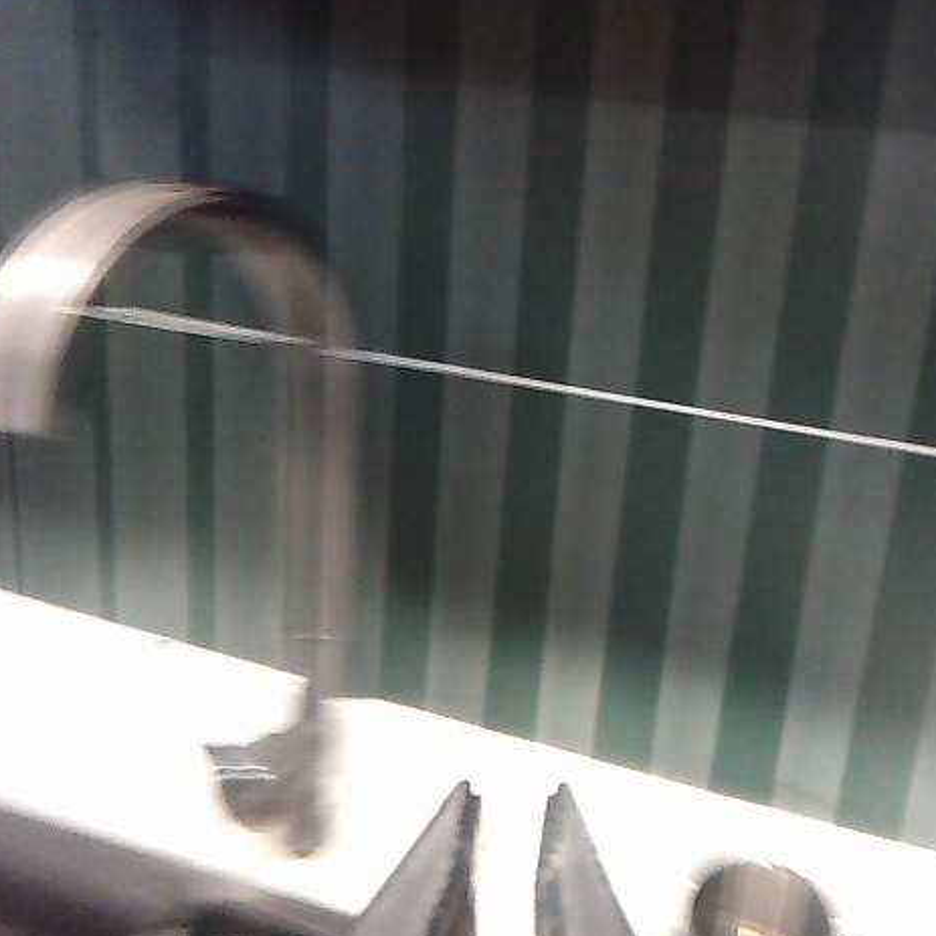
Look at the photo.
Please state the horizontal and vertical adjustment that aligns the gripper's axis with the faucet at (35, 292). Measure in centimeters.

19.6 centimeters to the left, 3.7 centimeters down

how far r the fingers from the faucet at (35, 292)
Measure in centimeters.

31.2 centimeters

